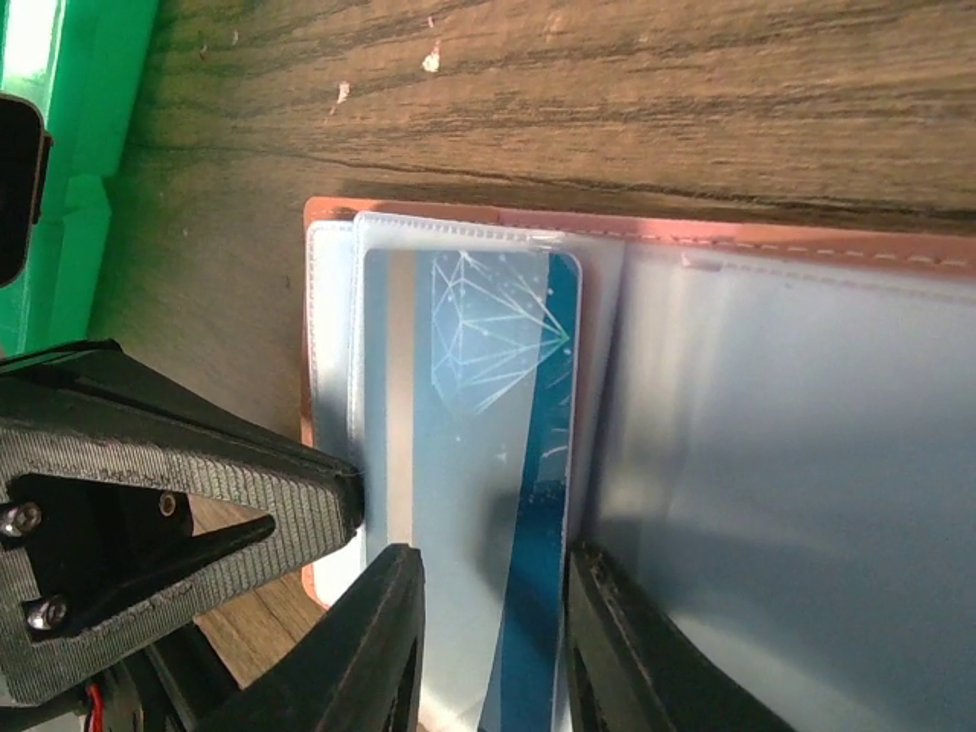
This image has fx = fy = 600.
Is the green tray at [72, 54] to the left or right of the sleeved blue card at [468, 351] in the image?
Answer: left
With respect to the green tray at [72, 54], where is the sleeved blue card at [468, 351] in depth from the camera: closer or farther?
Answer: closer
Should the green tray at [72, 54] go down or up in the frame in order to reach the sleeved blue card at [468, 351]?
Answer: down
